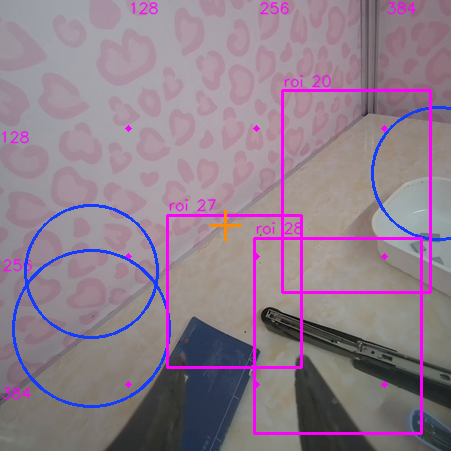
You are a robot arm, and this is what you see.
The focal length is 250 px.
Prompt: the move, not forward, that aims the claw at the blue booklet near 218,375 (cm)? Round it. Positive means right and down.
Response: (-3, 27)

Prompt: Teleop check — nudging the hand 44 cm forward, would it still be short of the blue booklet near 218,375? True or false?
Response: false

